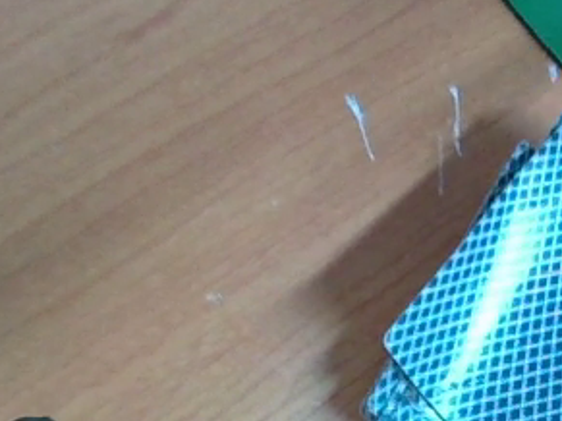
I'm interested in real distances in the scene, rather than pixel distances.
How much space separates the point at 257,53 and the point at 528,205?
8.4 centimetres

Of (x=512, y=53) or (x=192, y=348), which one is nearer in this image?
(x=192, y=348)

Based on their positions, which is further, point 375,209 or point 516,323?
point 375,209

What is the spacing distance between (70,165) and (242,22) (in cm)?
6.0

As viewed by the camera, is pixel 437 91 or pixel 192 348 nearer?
pixel 192 348

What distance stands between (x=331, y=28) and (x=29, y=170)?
89 mm

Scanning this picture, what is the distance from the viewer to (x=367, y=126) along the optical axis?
0.701ft

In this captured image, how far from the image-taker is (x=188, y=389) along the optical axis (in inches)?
7.77

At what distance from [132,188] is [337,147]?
56 mm

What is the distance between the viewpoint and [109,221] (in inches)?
7.77

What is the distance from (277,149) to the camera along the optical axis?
0.208 metres

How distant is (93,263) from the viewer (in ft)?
0.642

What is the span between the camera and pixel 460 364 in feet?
0.614

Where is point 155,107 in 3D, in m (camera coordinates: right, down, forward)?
(-0.032, -0.027, 0.202)

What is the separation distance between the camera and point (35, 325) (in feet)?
0.629

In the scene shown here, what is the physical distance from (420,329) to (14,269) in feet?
0.328

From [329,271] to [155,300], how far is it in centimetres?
4.6

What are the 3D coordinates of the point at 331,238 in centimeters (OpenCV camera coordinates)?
(1.4, 0.8, 20.9)

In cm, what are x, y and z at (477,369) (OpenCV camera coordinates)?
(5.0, 4.0, 18.8)

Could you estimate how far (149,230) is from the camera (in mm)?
199

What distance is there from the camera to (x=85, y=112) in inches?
7.82
